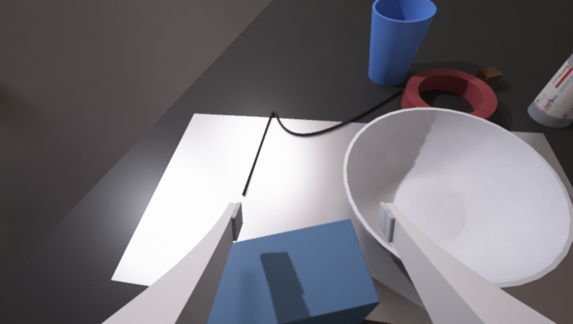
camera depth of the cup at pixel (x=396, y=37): 33.8 cm
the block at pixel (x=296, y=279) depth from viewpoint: 17.3 cm
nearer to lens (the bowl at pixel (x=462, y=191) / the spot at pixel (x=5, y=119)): the bowl at pixel (x=462, y=191)
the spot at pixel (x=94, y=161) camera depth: 156.8 cm
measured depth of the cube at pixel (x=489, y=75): 37.1 cm
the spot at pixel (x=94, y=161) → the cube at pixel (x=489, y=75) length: 180.9 cm
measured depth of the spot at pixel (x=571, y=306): 22.4 cm
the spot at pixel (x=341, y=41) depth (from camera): 48.4 cm
